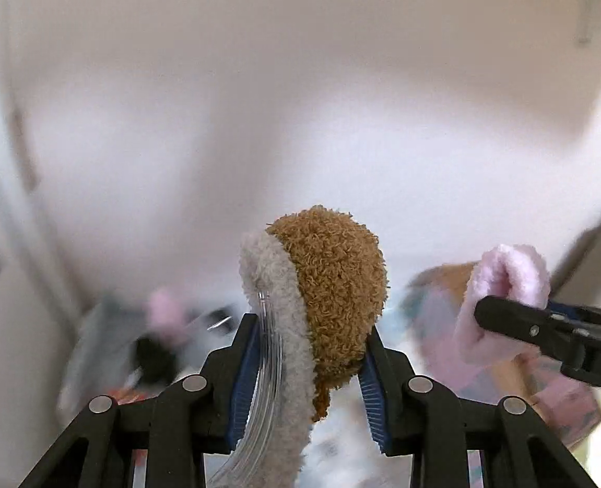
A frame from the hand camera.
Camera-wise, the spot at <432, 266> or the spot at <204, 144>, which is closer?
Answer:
The spot at <204, 144>
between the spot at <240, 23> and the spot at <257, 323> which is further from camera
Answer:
The spot at <240, 23>
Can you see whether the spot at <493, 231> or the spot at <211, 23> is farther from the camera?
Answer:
The spot at <493, 231>
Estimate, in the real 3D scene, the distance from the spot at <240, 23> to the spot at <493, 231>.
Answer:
~383mm
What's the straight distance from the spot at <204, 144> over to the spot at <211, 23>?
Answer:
~111mm
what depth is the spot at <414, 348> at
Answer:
~427mm
